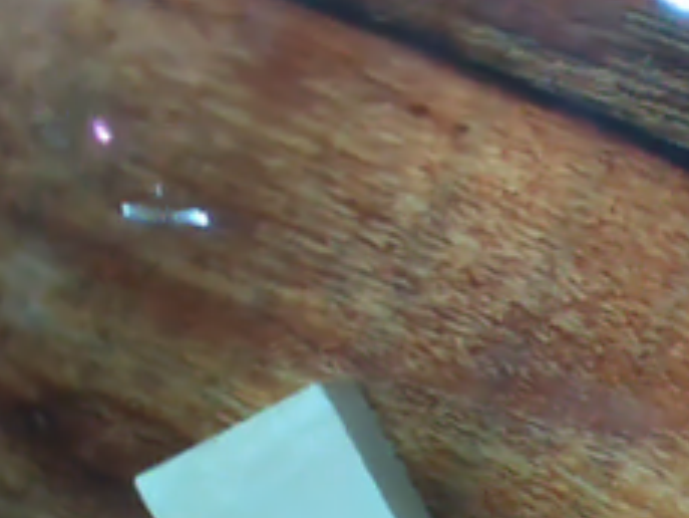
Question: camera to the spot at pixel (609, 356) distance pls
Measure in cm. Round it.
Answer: 42 centimetres

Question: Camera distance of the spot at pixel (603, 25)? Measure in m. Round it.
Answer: 0.43 metres

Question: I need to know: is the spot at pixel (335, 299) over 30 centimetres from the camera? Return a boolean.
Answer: true

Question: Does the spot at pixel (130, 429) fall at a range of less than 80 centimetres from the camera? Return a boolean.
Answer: true

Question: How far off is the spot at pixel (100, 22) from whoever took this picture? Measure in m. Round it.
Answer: 0.45 metres

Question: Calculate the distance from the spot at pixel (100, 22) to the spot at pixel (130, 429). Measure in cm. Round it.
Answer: 13 centimetres

